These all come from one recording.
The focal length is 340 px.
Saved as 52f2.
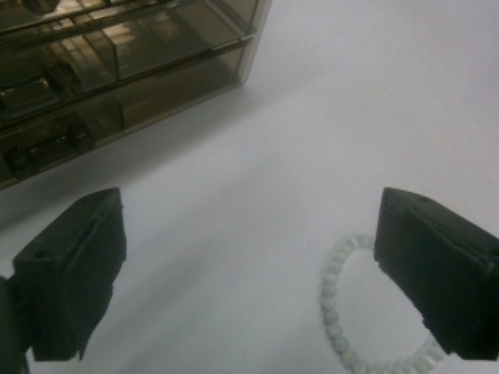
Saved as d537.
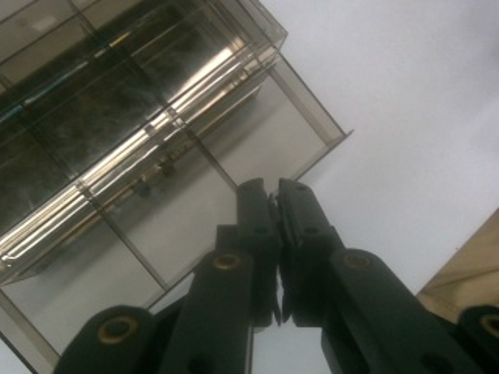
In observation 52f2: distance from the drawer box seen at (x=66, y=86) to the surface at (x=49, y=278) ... 7.8 centimetres.
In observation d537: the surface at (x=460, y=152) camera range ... 34.0 centimetres.
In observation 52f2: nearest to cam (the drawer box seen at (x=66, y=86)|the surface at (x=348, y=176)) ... The drawer box seen at (x=66, y=86).
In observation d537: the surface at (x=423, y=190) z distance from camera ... 32.7 centimetres.
